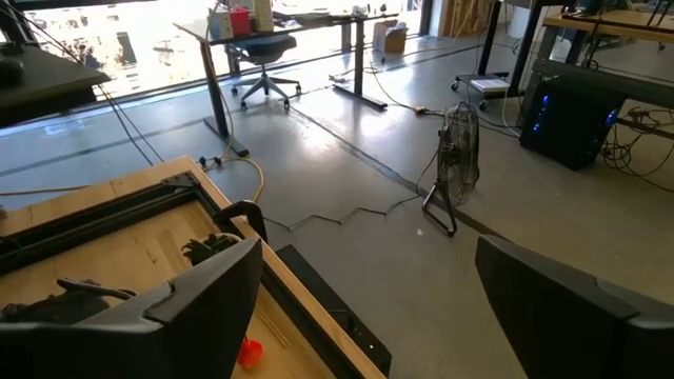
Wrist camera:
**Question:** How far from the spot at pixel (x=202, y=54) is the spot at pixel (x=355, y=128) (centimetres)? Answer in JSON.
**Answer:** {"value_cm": 125}

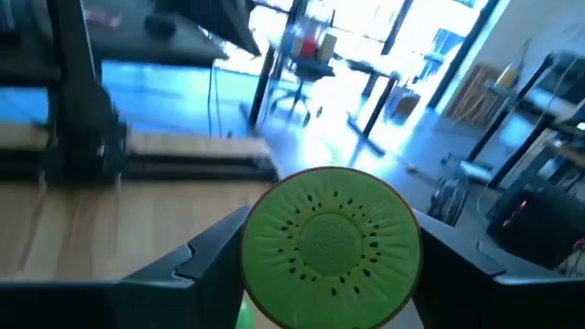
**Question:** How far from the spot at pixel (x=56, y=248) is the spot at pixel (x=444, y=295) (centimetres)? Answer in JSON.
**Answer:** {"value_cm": 51}

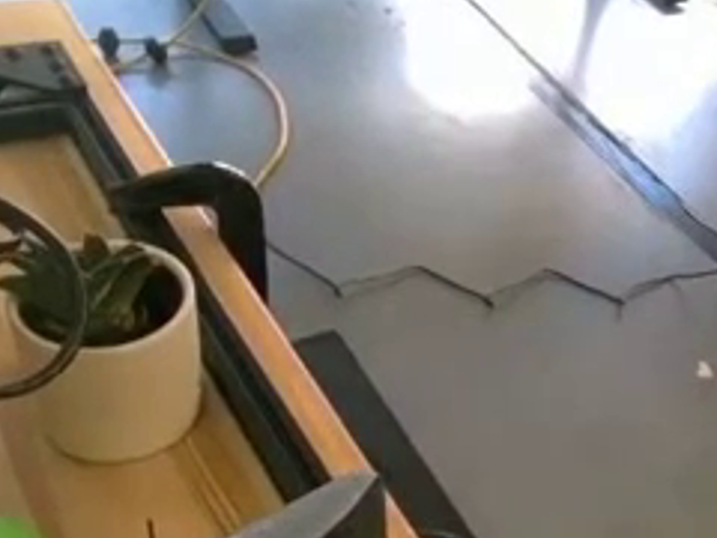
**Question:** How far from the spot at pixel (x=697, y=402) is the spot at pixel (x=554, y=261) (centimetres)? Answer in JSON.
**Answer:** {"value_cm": 45}

